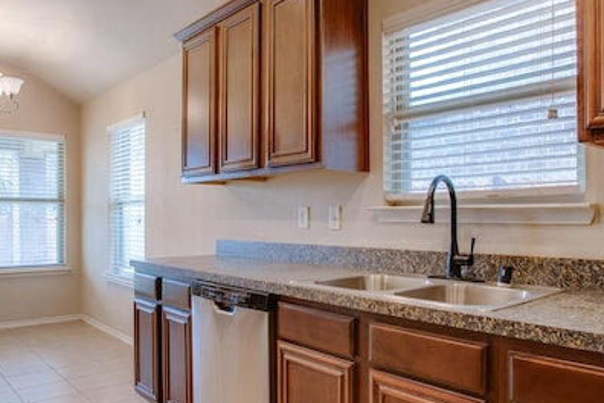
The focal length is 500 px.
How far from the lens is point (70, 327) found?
5.53 meters

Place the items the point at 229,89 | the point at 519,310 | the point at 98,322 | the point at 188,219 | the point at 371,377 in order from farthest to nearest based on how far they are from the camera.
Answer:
the point at 98,322
the point at 188,219
the point at 229,89
the point at 371,377
the point at 519,310

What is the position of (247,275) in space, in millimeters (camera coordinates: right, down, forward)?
(-243, 338, 2287)

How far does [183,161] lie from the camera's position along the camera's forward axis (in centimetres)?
339

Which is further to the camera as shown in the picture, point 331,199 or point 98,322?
point 98,322

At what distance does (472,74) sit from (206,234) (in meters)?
2.34

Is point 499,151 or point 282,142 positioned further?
point 282,142

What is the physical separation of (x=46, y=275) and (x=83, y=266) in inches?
14.9

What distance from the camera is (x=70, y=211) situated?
233 inches

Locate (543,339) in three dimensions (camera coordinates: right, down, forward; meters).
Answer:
(0.60, 0.34, 1.21)

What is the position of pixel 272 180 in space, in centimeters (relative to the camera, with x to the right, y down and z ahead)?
(-18, -13, 320)

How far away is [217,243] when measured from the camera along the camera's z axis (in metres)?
3.62

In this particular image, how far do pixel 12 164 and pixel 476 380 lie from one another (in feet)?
18.4

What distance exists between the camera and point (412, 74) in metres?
2.40

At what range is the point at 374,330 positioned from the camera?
165cm

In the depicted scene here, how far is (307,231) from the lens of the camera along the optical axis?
2909 millimetres

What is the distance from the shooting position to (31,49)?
5030mm

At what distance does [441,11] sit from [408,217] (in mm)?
943

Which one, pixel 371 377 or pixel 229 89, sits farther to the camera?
pixel 229 89

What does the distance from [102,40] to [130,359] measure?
272cm

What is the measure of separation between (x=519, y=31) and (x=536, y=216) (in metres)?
0.75

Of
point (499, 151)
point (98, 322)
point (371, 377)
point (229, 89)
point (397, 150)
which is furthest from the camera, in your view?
point (98, 322)

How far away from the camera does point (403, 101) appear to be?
243cm
